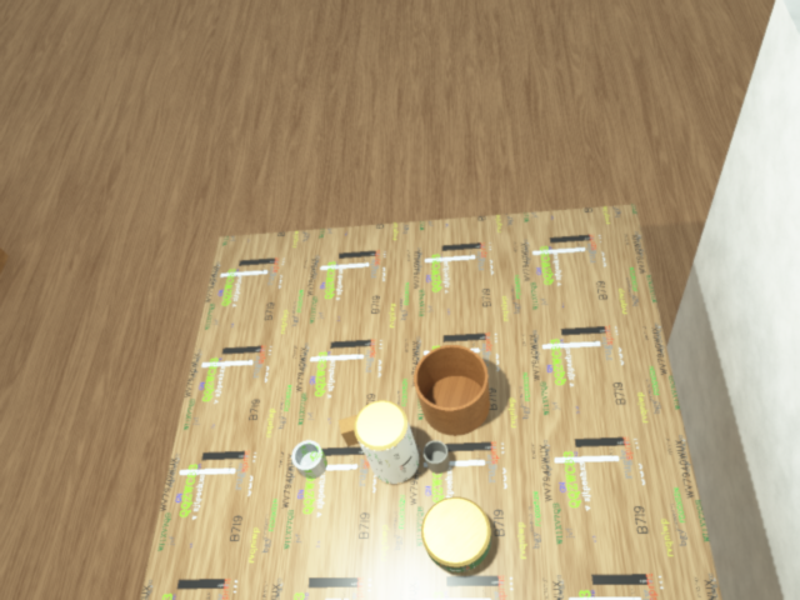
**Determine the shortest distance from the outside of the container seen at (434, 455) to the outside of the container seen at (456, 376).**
25 millimetres.

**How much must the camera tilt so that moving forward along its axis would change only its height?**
36 deg.

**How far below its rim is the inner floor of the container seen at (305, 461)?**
30 millimetres.

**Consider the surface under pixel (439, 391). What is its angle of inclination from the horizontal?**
1 deg.

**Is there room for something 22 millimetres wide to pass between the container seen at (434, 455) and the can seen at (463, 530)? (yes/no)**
Yes.

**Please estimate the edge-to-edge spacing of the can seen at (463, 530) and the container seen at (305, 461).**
158 millimetres.

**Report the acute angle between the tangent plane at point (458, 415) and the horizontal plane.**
90 deg.

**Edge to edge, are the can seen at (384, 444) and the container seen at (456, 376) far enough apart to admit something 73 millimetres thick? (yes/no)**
No.

